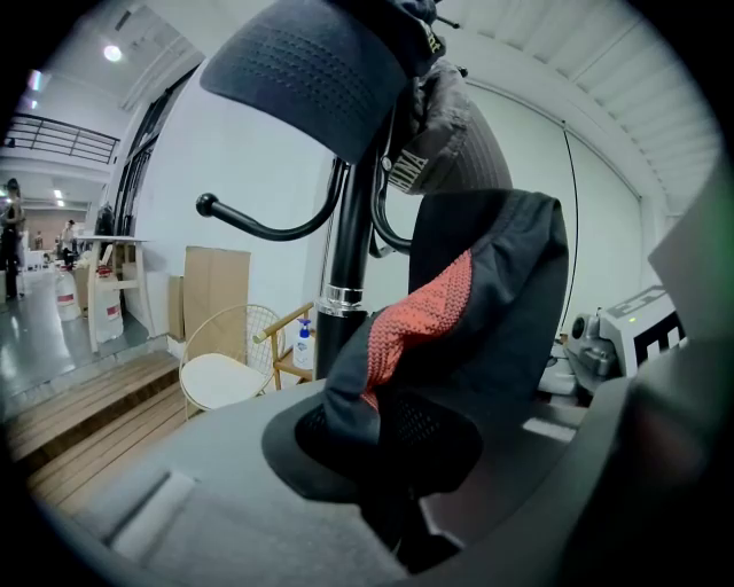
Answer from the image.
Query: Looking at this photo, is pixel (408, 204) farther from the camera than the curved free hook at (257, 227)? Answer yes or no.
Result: yes
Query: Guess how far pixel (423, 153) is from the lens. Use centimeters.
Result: Pixel (423, 153) has a depth from the camera of 12.4 centimeters.
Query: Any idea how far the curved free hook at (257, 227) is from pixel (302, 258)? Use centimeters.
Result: From the curved free hook at (257, 227) to pixel (302, 258) it is 70.2 centimeters.
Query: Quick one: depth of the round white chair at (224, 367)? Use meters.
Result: The round white chair at (224, 367) lies at roughly 0.663 meters from the camera.
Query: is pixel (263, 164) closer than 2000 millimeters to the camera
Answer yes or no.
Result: yes
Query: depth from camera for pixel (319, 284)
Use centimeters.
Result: Along the camera's viewing axis, pixel (319, 284) is 100.5 centimeters out.
